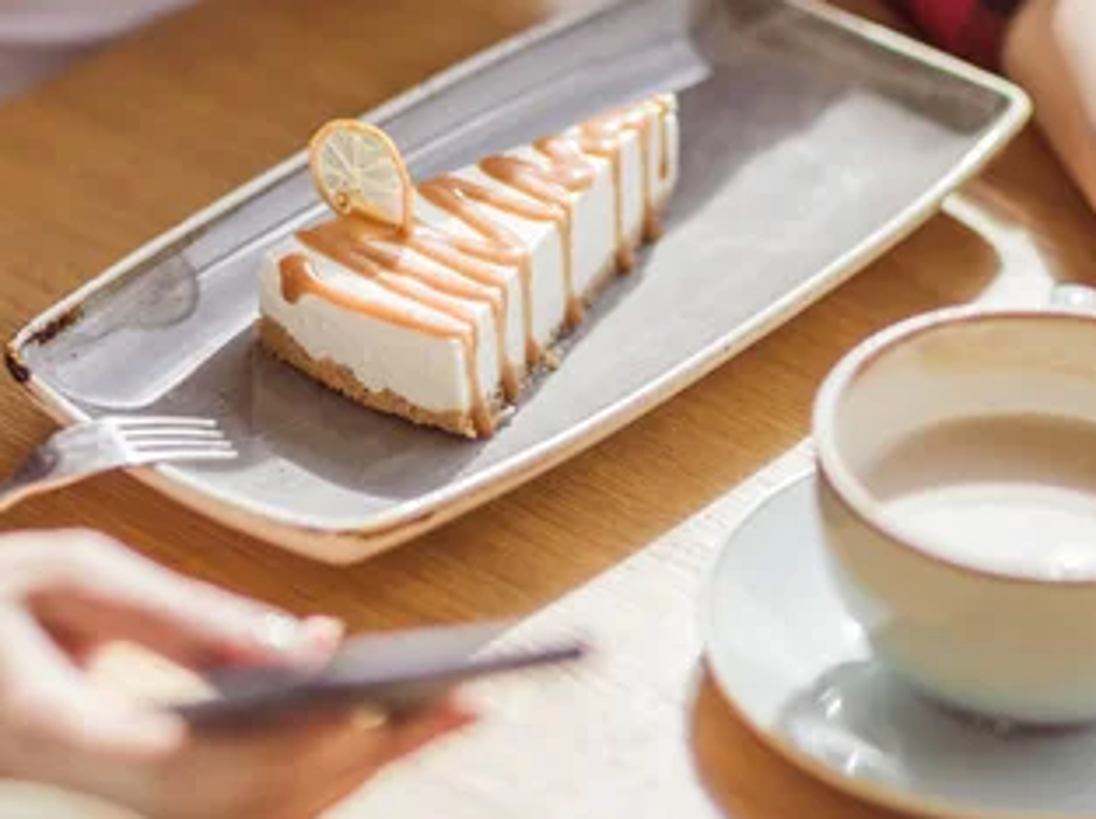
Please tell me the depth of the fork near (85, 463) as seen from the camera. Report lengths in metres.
0.945 metres
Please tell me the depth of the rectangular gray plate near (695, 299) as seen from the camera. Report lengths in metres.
1.049 metres
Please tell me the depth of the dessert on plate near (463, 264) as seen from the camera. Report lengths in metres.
1.016 metres
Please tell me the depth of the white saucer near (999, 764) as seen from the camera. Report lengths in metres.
0.871 metres
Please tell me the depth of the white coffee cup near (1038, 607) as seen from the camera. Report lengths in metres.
0.833 metres
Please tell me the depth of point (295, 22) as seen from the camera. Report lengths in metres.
1.169 metres
